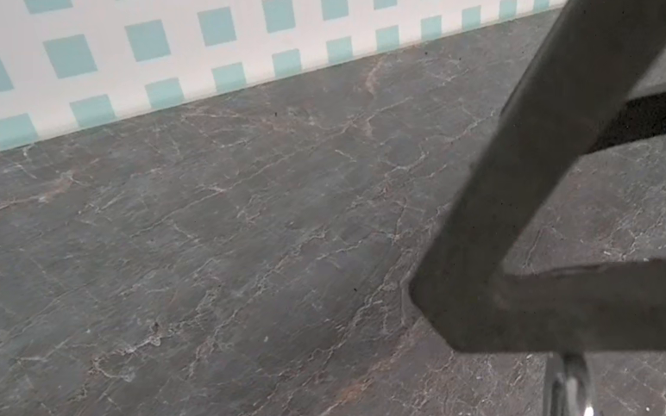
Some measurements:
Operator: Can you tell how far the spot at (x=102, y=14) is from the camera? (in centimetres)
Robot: 57.2 centimetres
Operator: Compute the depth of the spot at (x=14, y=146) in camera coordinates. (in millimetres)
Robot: 593 millimetres
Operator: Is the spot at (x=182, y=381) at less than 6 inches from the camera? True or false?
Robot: false
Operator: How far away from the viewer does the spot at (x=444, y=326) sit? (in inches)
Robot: 3.6 inches
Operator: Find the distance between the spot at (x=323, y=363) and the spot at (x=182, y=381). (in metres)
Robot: 0.079 metres
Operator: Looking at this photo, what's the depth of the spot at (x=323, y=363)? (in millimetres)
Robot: 359 millimetres
